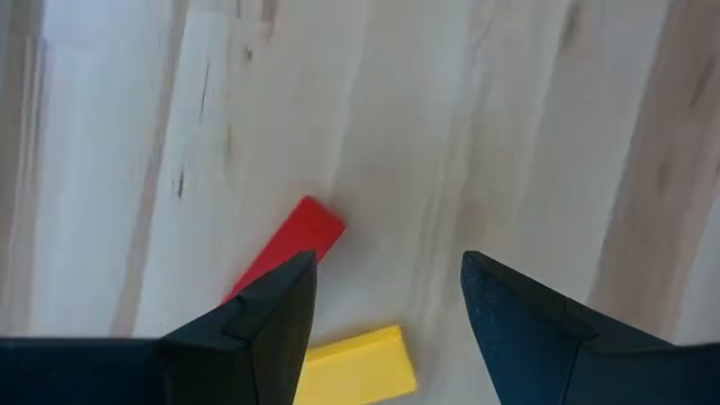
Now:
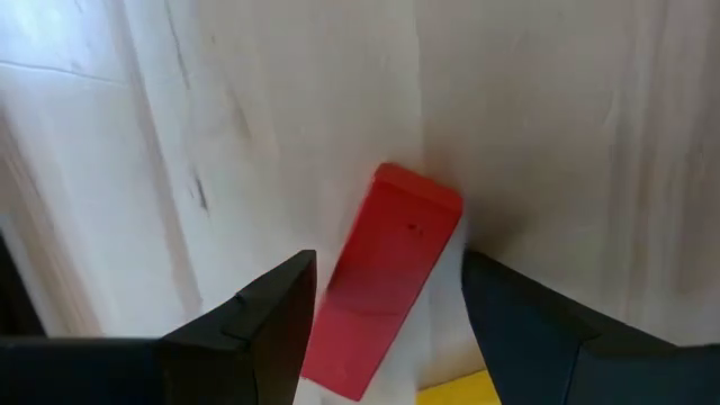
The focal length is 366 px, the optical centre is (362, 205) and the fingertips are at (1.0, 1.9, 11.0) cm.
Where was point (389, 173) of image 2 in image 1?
[309, 200]
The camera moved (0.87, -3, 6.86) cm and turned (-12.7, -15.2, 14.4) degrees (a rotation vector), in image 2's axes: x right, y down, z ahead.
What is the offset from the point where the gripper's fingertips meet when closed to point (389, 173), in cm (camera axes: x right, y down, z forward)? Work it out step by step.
Same point in image 1: (309, 200)
Lens distortion: small
With the camera's turn undone = (309, 200) rotated by (12.7, 15.2, -14.4) degrees = (396, 119)
Parallax in y = 119 - 173 = -54 px
Pixels from centre = 119 - 205 = -86 px
Depth = (focal length * move down - pixels from centre * move ahead) / parallax = (366 * (-3) - (-86) * 6.86) / (-54) = (-1098 - (-589.96)) / (-54) = -508.04 / (-54) = 9.4 cm
Right of the camera = (x - centre x) * depth / focal length = (389 - 362) * 9.4 / 366 = 0.7 cm
Down from the camera = (y - centre y) * depth / focal length = (173 - 205) * 9.4 / 366 = -0.8 cm
From the fingertips = (right, down, depth) - fingertips = (0.7, -0.8, 9.4) - (1.0, 1.9, 11.0) = (-0.3, -2.7, -1.6) cm
Between the fingers? no
